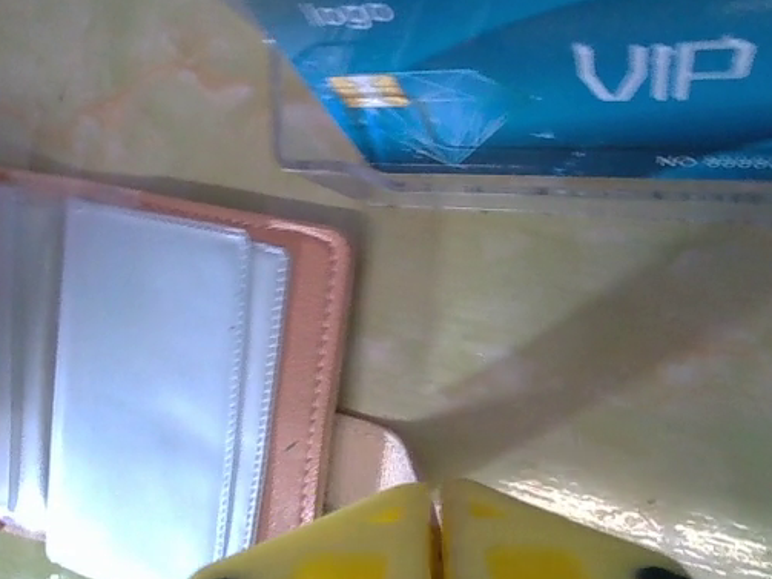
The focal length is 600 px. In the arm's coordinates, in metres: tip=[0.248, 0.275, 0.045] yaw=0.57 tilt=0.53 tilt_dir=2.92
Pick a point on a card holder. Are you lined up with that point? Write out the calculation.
Card holder: pixel (134, 346)
Where the gripper would land: (494, 441)
Gap right in the picture ≈ -0.086 m
Gap up in the picture ≈ 0.018 m
Picture right, in the arm's axes = (cos(yaw), sin(yaw)) = (cos(0.57), sin(0.57)) = (0.842, 0.540)
Picture up, in the arm's axes = (-sin(yaw), cos(yaw)) = (-0.540, 0.842)
Move = gap right × picture right + gap up × picture up = -0.086 × (0.842, 0.540) + 0.018 × (-0.540, 0.842) = (-0.082, -0.031) m
New position = tip + move = (0.248, 0.275) + (-0.082, -0.031) = (0.166, 0.244) m
Length of the move = √((-0.082)² + (-0.031)²) = 0.088 m
Lined up (within 0.02 m)? 0.088 ≥ 0.02, so no
